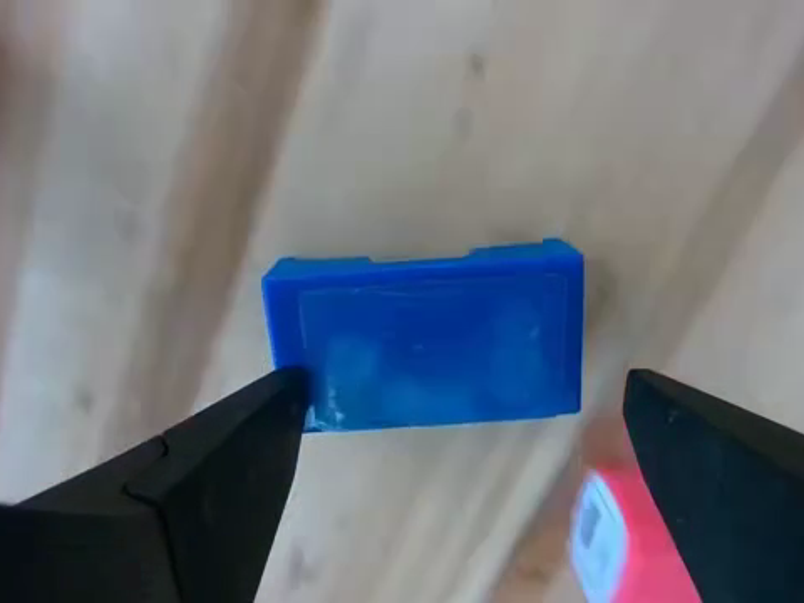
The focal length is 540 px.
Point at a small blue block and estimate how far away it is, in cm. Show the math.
Pixel: (436, 342)
Edges: (272, 348), (581, 326)
Size in pixels = sqrt((581 - 272)^2 + (348 - 326)^2) = 310 px
Physical size: about 6.1 cm
Distance = focal length * physical size / size in pixels = 540 * 6.1 / 310 = 10.6 cm
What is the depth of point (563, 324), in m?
0.106
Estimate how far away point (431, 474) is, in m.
0.135
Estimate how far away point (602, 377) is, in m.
0.127
